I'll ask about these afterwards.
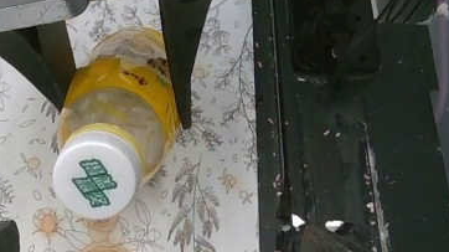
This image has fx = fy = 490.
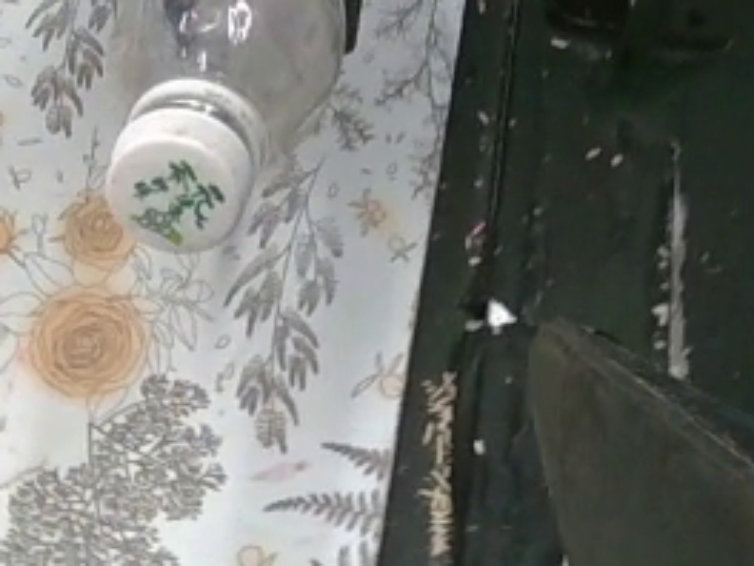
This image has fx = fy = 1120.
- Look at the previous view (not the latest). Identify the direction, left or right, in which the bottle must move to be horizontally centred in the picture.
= right
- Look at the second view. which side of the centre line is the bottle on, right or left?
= left
